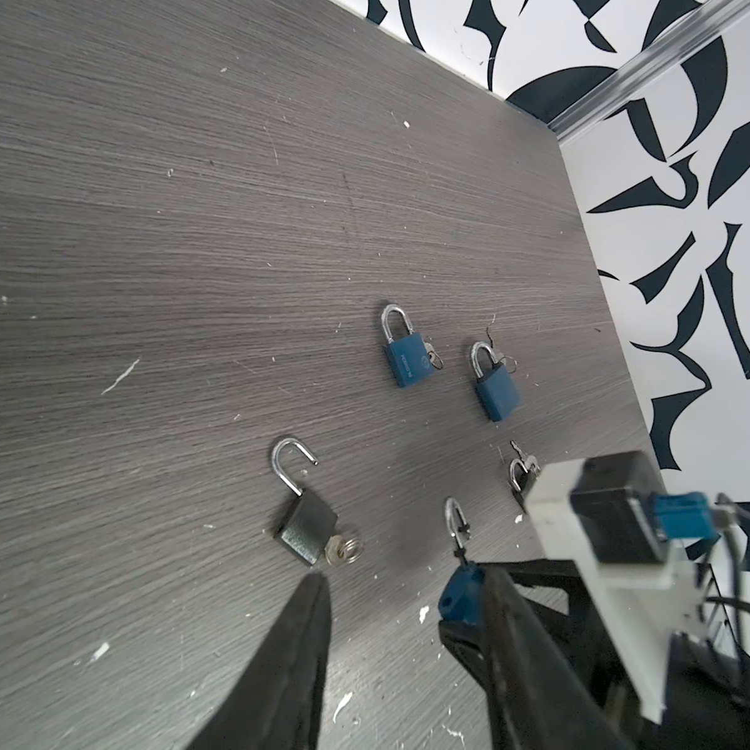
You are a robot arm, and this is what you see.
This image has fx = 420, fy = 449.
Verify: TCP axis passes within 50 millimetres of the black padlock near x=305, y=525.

No

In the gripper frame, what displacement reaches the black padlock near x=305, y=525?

Left 54 millimetres; down 106 millimetres; forward 120 millimetres

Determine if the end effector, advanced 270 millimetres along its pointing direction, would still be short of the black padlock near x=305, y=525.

No

